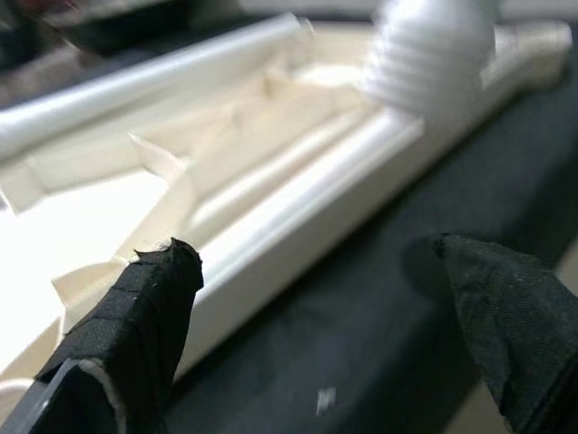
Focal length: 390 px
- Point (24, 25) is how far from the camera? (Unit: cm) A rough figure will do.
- Looks like 96 cm.
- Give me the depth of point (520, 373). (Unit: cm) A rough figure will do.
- Approximately 7 cm.
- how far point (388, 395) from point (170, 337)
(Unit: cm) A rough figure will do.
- I'd say 15 cm.
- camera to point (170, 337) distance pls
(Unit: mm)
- About 79 mm.
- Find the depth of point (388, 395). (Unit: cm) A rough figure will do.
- I'd say 19 cm.
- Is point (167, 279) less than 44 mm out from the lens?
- No.
